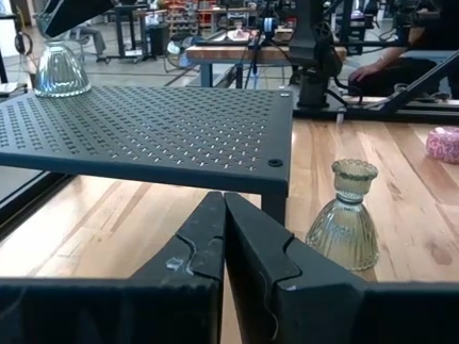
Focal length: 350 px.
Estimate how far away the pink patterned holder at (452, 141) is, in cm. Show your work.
Real size ~ 5.1 cm
Opposite edges: (448, 161), (455, 128)
Size in the image = sqrt((455 - 448)**2 + (161 - 128)**2) = 34 px
Distance from the camera = focal length * real size / size in the image = 350 * 5.1 / 34 = 52.5 cm
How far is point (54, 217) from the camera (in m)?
0.413
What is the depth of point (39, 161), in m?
0.250
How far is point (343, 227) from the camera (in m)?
0.328
